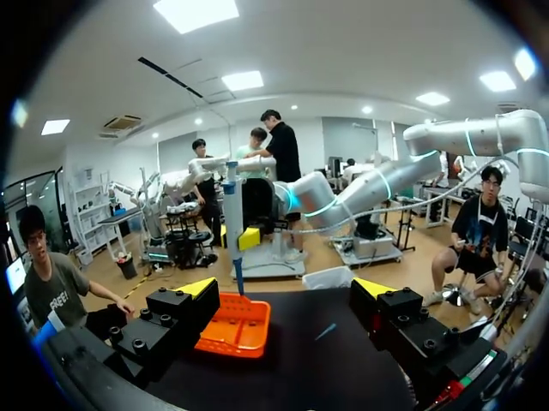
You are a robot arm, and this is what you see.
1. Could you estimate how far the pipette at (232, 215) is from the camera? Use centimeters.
About 24.5 centimeters
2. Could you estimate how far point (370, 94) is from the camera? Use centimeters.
About 287.8 centimeters
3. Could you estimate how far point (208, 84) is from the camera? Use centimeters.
About 216.8 centimeters
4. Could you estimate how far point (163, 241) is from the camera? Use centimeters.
About 216.9 centimeters
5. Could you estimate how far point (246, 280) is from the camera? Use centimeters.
About 185.8 centimeters
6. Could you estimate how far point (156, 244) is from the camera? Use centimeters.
About 207.8 centimeters
